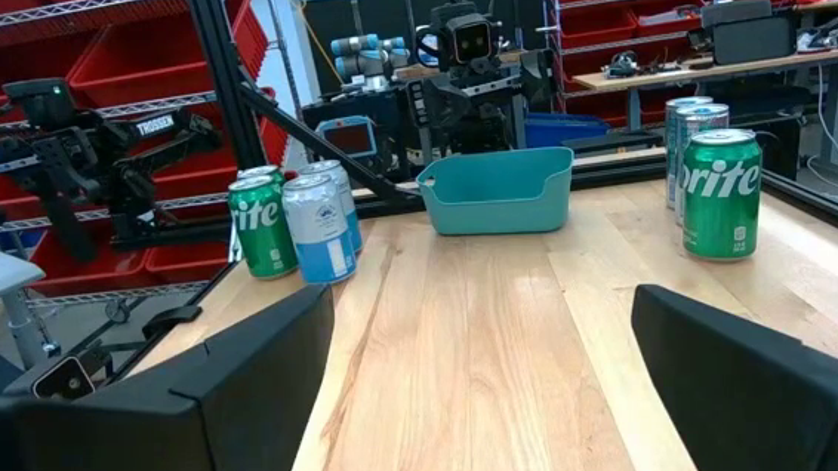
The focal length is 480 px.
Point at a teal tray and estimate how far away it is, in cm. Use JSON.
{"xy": [483, 187], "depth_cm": 71.5}
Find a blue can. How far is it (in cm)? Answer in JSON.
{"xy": [327, 168], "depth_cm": 58.4}
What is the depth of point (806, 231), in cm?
50.3
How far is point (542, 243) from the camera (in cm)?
58.2
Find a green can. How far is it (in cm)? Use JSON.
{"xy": [255, 194], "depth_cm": 56.1}
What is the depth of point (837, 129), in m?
2.749
